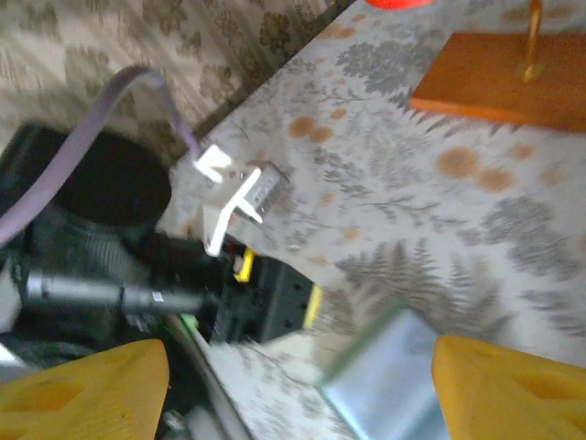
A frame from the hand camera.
Input: Where along the depth axis is the point at (149, 140), counting from the camera? Give it in cm.
Output: Looking through the camera, the point at (149, 140) is about 60.1 cm away.
Input: Please determine how far apart the point at (149, 140) and the point at (321, 61) are. Give it in cm.
Output: The distance separating the point at (149, 140) and the point at (321, 61) is roughly 31.2 cm.
Input: which is deeper the point at (200, 100) or the point at (78, 283)
Output: Comparing the point at (78, 283) and the point at (200, 100), the more distant object is the point at (200, 100).
Input: How far does the camera sit from the point at (311, 349)? Give it in cm.
Output: Looking through the camera, the point at (311, 349) is about 32.4 cm away.
